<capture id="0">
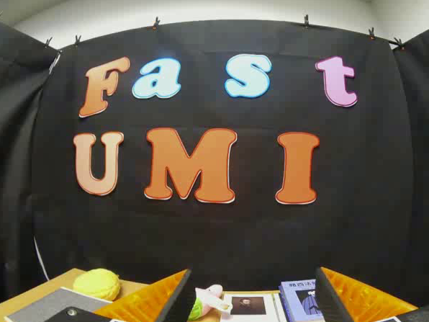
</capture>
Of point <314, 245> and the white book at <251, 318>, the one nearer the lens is the white book at <251, 318>.
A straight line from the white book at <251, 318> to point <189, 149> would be 70 centimetres long.
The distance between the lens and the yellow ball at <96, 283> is 59 centimetres.
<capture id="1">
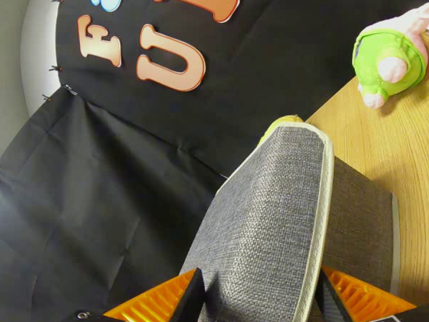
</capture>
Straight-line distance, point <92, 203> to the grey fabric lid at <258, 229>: 108 centimetres.
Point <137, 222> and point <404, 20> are 114 centimetres apart.
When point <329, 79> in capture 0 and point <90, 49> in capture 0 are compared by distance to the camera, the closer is point <329, 79> in capture 0.
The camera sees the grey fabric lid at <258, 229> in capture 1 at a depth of 12 centimetres.
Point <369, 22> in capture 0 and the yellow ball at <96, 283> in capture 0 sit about 197 centimetres from each other.
